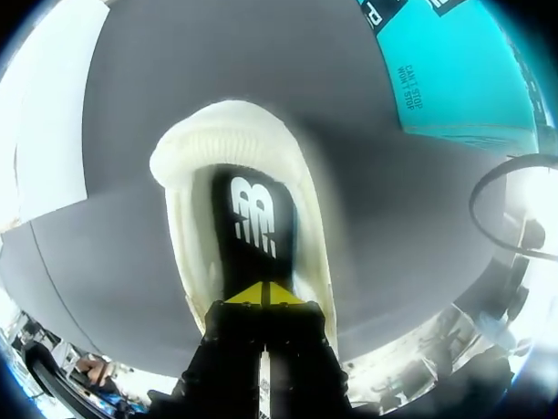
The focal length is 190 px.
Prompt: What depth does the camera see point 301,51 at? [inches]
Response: The depth is 5.4in.

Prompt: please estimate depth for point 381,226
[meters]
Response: It's roughly 0.193m from the lens.

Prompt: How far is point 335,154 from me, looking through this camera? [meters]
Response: Somewhere near 0.166m.

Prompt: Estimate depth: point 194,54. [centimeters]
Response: Point 194,54 sits about 12.2cm away.

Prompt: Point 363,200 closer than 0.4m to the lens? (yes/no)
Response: yes

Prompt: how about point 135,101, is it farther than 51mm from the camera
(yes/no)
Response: yes

